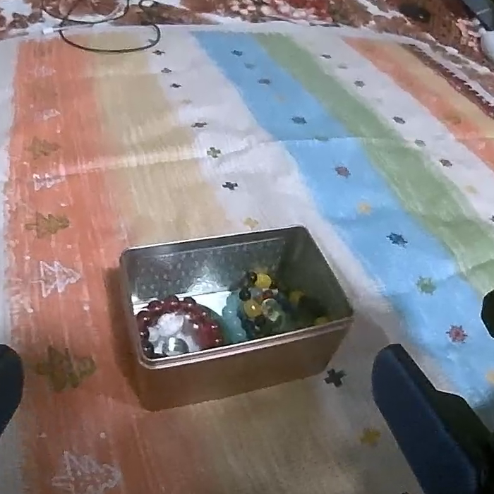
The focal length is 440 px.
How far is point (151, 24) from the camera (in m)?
0.781
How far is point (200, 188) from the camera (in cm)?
44.5
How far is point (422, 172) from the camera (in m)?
0.511
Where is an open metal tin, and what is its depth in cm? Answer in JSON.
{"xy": [300, 365], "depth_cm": 28.2}
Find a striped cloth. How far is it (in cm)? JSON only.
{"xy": [118, 132], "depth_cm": 50.6}
